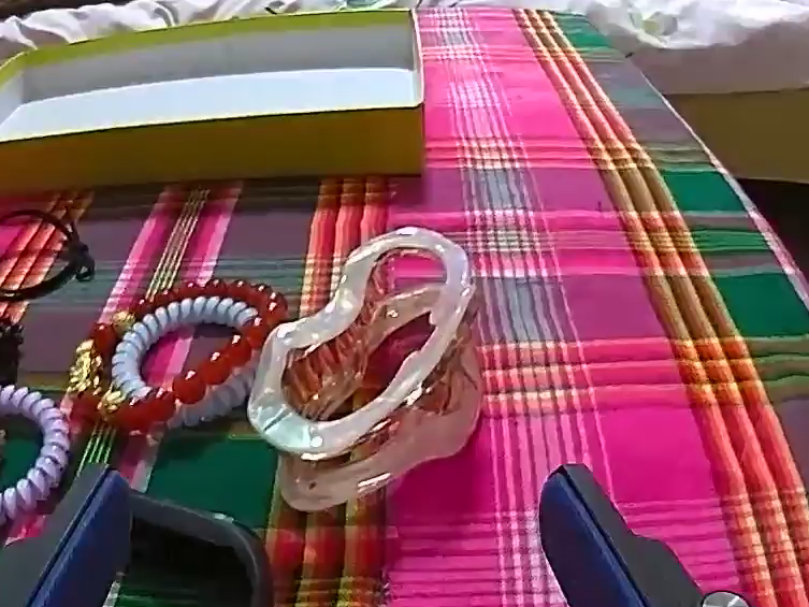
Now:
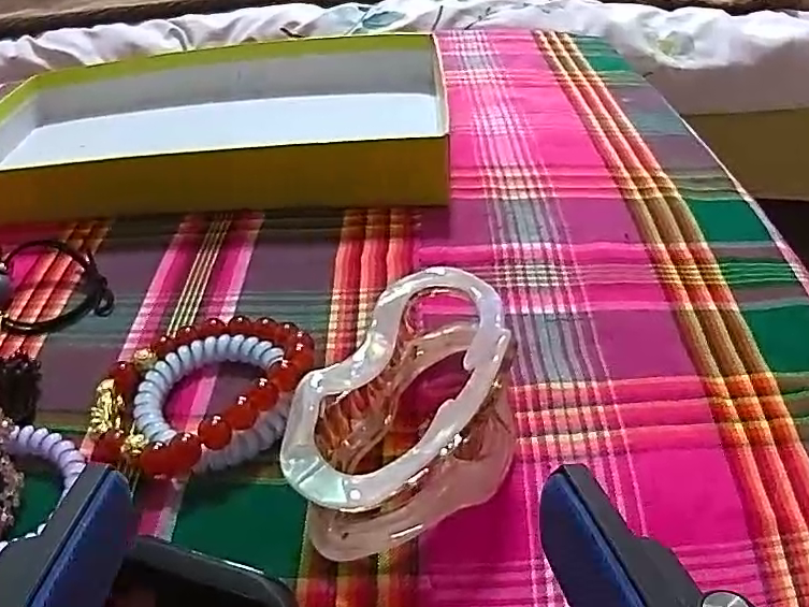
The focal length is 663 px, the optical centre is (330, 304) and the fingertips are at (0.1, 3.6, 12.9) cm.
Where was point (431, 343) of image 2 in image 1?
[402, 303]
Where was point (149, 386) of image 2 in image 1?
[127, 346]
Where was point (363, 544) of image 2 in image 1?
[331, 494]
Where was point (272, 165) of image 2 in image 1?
[252, 136]
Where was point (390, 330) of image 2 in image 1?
[358, 287]
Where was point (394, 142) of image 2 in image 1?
[371, 112]
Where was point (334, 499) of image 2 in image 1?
[299, 444]
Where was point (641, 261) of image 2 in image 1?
[613, 228]
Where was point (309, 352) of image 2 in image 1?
[282, 312]
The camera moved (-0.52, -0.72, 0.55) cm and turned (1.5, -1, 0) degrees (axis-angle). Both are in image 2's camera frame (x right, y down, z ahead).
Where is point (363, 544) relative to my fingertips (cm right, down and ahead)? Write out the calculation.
In image 1: (331, 494)
Lens distortion: too large to triangulate
Estimated depth ≈ 15.4 cm
Right of the camera ≈ 0.8 cm
Down from the camera ≈ 5.8 cm
Offset = (right, down, depth) − fingertips = (0.8, 5.8, 15.4) − (0.1, 3.6, 12.9) = (0.7, 2.2, 2.5) cm
Between the fingers? no
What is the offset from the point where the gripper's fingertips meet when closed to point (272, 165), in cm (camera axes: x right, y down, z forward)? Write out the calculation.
In image 1: (252, 136)
Lens distortion: too large to triangulate
Estimated depth ≈ 28.2 cm
Right of the camera = (x − centre x) × depth ÷ focal length = (272 − 330) × 28.2 ÷ 663 = -2.5 cm
Down from the camera = (y − centre y) × depth ÷ focal length = (165 − 304) × 28.2 ÷ 663 = -5.9 cm
Offset = (right, down, depth) − fingertips = (-2.5, -5.9, 28.2) − (0.1, 3.6, 12.9) = (-2.6, -9.5, 15.3) cm
Between the fingers? no
